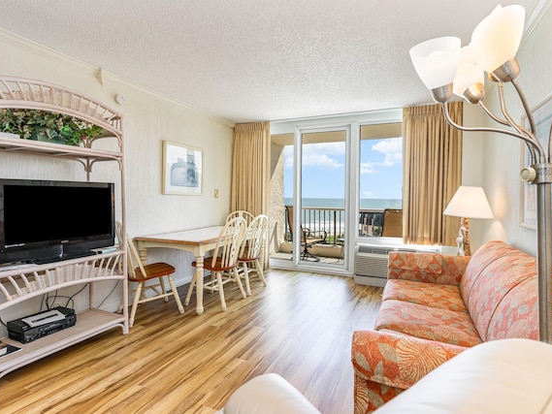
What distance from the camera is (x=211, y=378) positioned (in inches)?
77.0

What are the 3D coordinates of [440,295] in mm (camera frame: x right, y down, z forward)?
(1217, 650, 2179)

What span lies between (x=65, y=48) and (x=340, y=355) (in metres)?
3.31

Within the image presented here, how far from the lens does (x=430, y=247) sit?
402 cm

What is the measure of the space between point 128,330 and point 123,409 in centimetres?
107

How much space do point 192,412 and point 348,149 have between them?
379 cm

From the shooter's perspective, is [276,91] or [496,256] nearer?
[496,256]

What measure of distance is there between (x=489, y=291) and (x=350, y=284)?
254 cm

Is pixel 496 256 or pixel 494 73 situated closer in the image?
pixel 494 73

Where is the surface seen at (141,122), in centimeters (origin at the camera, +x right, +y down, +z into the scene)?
(-150, -95, 343)

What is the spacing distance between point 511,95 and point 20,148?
12.2ft

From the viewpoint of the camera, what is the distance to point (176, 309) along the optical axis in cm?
319

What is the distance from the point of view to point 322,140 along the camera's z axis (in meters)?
4.81

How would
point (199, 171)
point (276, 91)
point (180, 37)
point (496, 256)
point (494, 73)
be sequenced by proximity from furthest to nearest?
point (199, 171)
point (276, 91)
point (180, 37)
point (496, 256)
point (494, 73)

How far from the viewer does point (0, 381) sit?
194 cm

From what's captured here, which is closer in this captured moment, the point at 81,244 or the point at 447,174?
the point at 81,244

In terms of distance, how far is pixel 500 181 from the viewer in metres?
2.68

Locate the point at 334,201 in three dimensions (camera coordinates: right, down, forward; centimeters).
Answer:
(96, -10, 490)

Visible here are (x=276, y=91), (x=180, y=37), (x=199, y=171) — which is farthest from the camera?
(x=199, y=171)

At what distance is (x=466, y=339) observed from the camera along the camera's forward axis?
1.52 m

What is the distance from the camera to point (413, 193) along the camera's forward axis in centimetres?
398

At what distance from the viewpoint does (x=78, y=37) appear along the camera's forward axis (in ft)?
7.83

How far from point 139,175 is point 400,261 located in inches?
113
